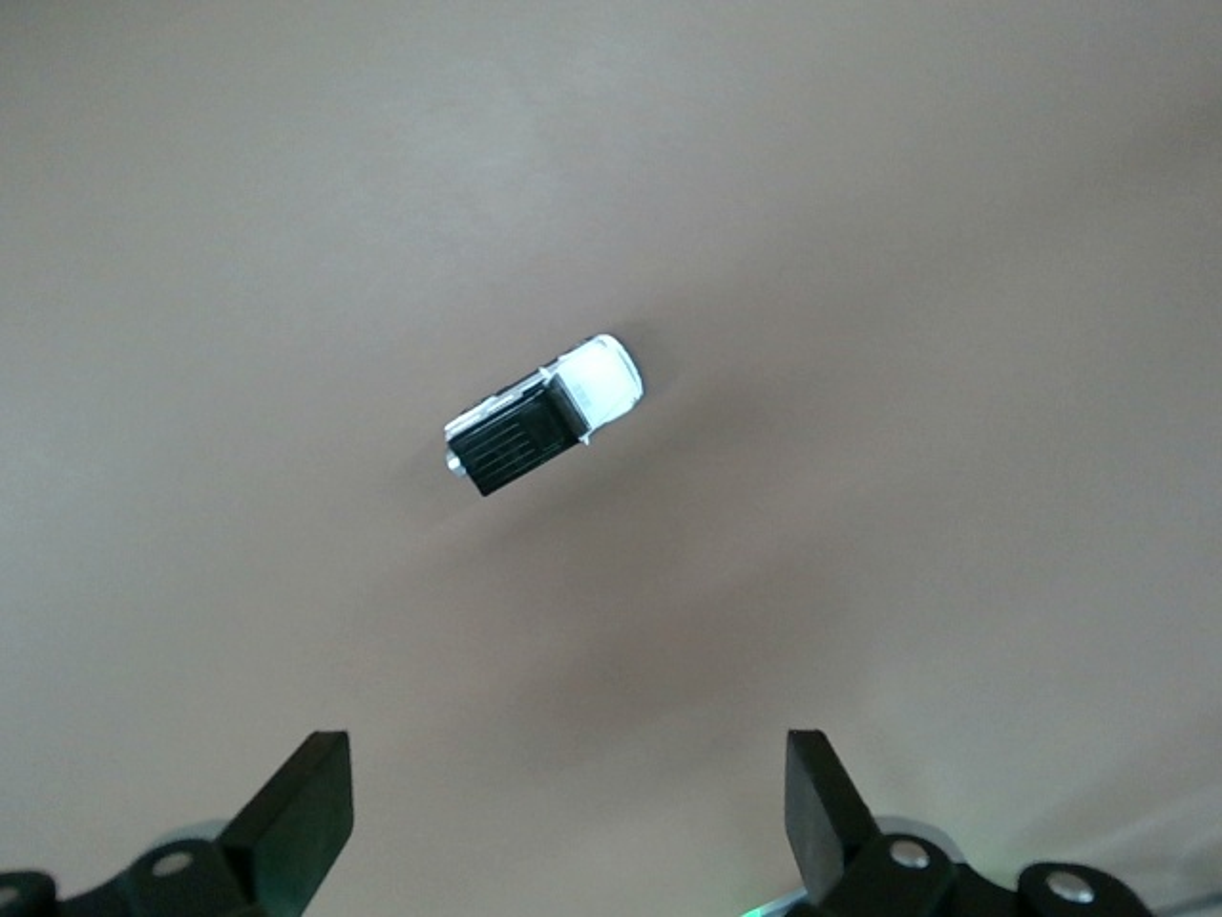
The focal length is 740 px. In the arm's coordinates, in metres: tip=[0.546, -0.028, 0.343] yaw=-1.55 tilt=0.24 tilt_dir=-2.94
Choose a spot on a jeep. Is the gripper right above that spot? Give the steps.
Jeep: at (543, 417)
Where the gripper would land: (577, 405)
Error right in the image ≈ -0.021 m
Error up in the image ≈ -0.005 m
Image right, in the arm's axes = (cos(yaw), sin(yaw)) = (cos(-1.55), sin(-1.55)) = (0.021, -1.000)
Image up, in the arm's axes = (-sin(yaw), cos(yaw)) = (1.000, 0.021)
Move = error right × image right + error up × image up = -0.021 × (0.021, -1.000) + (-0.005) × (1.000, 0.021) = (-0.005, 0.021) m
Goal = tip + move = (0.546, -0.028) + (-0.005, 0.021) = (0.541, -0.007) m
Length of the move = √((-0.005)² + 0.021²) = 0.022 m
Lined up (within 0.02 m)? 0.022 ≥ 0.02, so no
